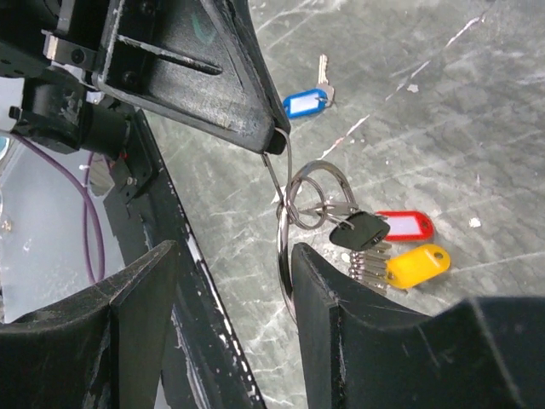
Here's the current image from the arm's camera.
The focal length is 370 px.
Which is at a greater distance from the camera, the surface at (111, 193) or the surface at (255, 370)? the surface at (111, 193)
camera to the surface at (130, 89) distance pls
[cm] 16.1 centimetres
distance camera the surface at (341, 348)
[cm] 6.9 centimetres
